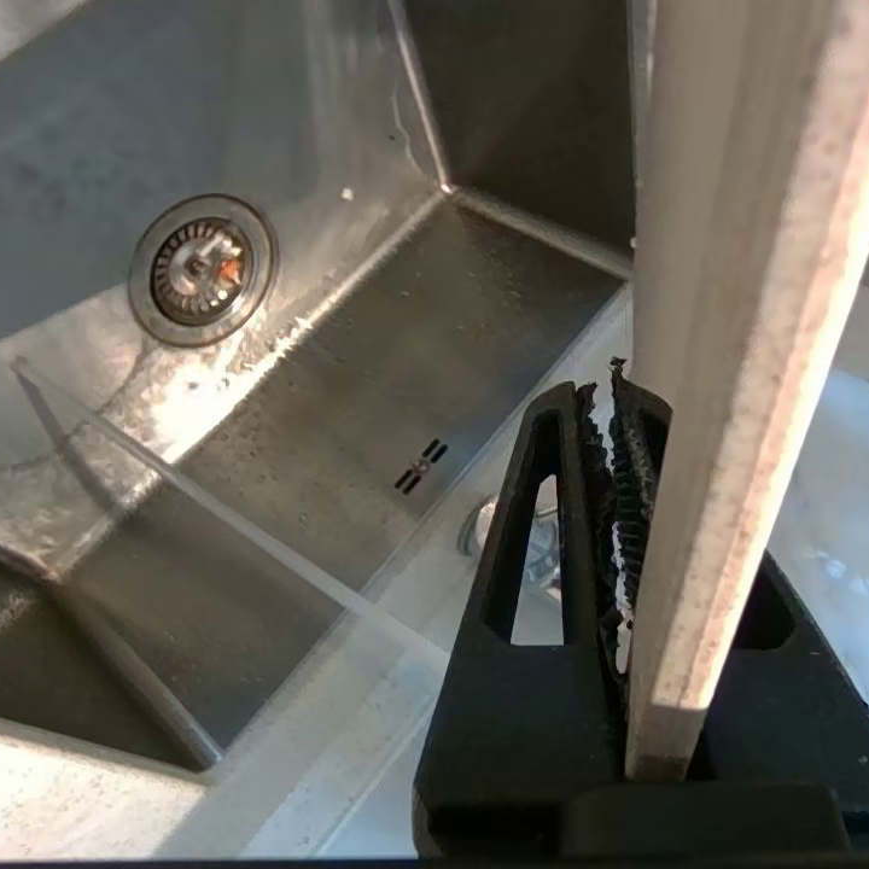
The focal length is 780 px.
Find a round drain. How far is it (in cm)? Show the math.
Pixel: (199, 279)
Endpoints: (157, 337), (245, 204)
Span in the image = √((245 - 157)² + (337 - 204)²) = 159 px
Actual span ≈ 11.5 cm
Depth = focal length × actual span / span in the image = 780 × 11.5 / 159 = 56.4 cm
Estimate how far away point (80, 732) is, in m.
0.433
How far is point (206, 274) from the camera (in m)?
0.567
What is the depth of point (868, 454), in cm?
66.6
